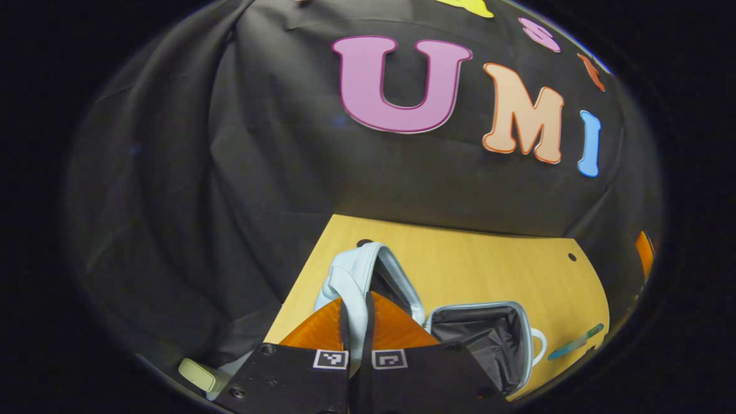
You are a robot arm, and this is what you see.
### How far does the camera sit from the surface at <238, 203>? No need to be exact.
60 centimetres.

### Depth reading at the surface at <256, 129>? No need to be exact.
50 centimetres.

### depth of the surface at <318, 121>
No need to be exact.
48 centimetres.

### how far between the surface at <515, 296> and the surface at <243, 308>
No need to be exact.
100 centimetres.

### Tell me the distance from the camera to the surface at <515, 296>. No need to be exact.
38 centimetres.

